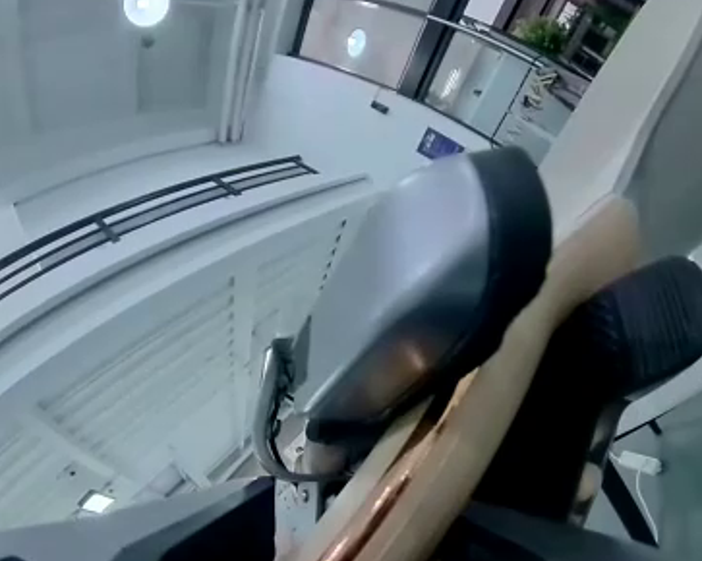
How far does the spot at <347, 180> lie from the point of view of this shot? Report lengths in m. Round it.
Around 3.2 m.
Give me the depth of the spot at <294, 279>. Report lengths in m. Round it.
The depth is 3.4 m.
Which is closest to the camera between the spot at <395, 93> and the spot at <380, 188>?
The spot at <395, 93>.
What is the direct line distance between the spot at <364, 204> and the spot at <347, 180>? Report lengths in m. Round it.
That's roughly 0.3 m.
